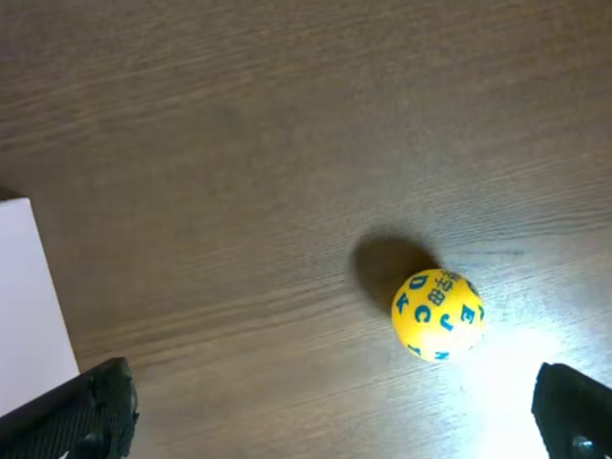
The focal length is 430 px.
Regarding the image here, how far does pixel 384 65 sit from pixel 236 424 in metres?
0.301

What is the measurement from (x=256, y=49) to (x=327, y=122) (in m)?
0.069

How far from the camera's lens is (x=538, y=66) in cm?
30.7

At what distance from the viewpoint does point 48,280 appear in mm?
313

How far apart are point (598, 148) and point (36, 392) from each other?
0.434 metres

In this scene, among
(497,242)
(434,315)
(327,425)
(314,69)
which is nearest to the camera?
(434,315)

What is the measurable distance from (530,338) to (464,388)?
71mm

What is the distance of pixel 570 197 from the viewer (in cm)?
32.8

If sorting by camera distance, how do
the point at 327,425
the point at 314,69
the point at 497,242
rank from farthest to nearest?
1. the point at 327,425
2. the point at 497,242
3. the point at 314,69

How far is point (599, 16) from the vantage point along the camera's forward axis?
0.302 m

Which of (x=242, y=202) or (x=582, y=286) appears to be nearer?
(x=242, y=202)

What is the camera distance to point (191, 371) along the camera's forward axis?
34.0 centimetres

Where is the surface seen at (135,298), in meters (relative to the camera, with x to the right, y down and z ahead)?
(-0.125, 0.051, 0.326)

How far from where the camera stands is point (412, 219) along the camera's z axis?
32.5 centimetres

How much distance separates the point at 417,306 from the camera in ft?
0.931

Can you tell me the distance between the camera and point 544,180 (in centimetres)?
32.5

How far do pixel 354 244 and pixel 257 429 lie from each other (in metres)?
0.172

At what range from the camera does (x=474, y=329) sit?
27.8cm

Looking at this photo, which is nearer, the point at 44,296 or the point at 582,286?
the point at 44,296

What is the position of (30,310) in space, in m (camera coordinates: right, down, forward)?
(-0.174, 0.051, 0.285)

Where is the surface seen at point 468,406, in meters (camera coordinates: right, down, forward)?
(0.142, 0.154, 0.361)

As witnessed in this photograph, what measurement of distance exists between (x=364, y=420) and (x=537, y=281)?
0.186 m

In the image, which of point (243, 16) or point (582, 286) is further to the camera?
point (582, 286)
